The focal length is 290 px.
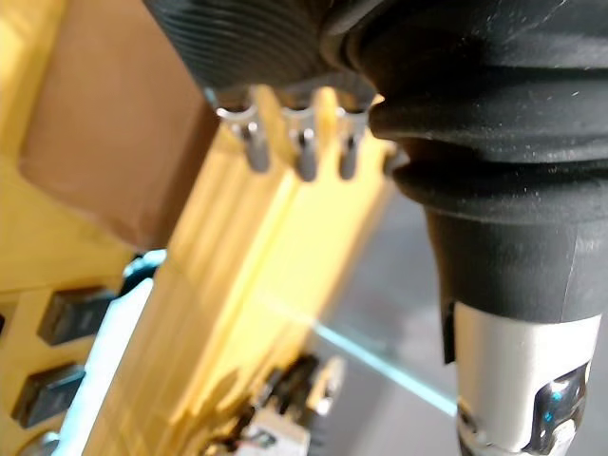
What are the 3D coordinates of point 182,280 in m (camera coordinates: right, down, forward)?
(-0.076, 0.025, 0.168)

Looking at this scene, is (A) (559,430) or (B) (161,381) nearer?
(A) (559,430)

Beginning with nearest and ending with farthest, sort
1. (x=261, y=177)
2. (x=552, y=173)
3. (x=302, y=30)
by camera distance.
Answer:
(x=552, y=173)
(x=302, y=30)
(x=261, y=177)

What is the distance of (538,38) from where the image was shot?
45 mm

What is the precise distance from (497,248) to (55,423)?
1.289m

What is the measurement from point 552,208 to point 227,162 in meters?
0.141

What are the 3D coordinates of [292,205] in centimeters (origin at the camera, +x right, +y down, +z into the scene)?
(-1.2, -1.8, 16.7)

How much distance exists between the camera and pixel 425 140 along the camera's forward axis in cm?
6.1

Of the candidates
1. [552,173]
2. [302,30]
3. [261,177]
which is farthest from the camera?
[261,177]

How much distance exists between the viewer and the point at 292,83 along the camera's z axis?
9.4 cm

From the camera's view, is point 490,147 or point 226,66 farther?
point 226,66

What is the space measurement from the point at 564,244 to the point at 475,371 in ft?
0.121

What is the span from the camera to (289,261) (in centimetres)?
20.4

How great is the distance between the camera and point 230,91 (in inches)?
3.94

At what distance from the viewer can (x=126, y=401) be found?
0.617 feet

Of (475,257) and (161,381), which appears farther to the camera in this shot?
(161,381)

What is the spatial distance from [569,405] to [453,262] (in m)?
0.042

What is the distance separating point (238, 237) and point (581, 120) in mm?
138

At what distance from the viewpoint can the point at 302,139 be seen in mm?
126

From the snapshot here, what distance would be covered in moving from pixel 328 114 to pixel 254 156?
4.8cm

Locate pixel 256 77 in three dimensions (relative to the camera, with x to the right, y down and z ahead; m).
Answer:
(-0.018, -0.052, 0.093)

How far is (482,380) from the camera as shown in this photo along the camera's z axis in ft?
0.231

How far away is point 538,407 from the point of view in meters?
0.066
